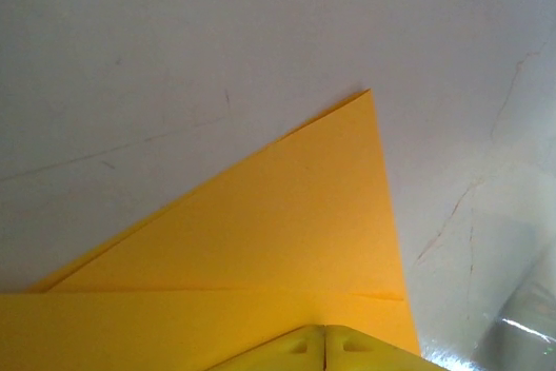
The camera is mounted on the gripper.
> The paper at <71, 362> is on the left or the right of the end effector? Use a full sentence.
To grasp the paper at <71, 362>, the jaws have to slide left.
